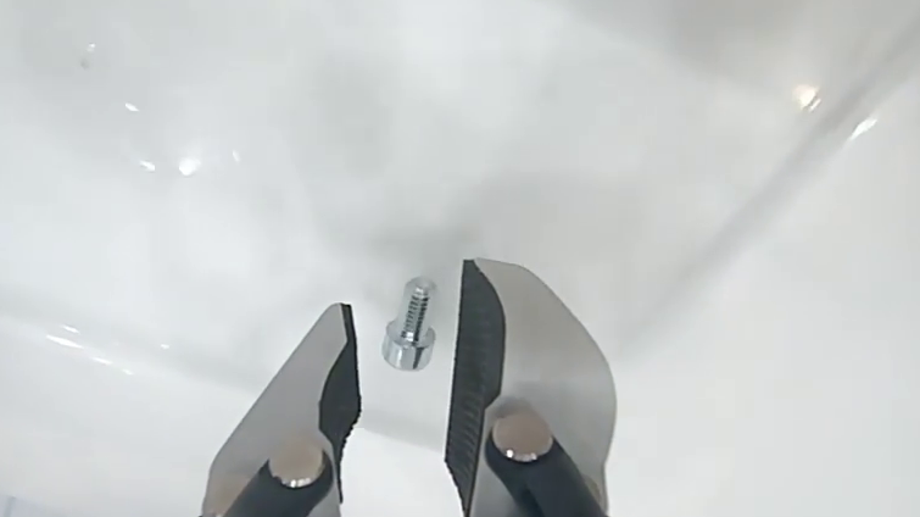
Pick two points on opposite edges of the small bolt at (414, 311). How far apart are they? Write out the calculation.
True span ≈ 2.4 cm
Opposite edges: (403, 369), (421, 279)
Apparent span = √((421 - 403)² + (369 - 279)²) = 92 px
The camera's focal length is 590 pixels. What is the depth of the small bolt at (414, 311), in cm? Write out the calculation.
Depth = focal length · true span / apparent span = 590 · 2.4 / 92 = 15.4 cm
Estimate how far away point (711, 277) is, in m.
0.143
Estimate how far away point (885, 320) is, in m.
0.147
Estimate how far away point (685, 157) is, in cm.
12.6
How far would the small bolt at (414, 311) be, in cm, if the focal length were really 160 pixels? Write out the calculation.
Depth = focal length · true span / apparent span = 160 · 2.4 / 92 = 4.2 cm
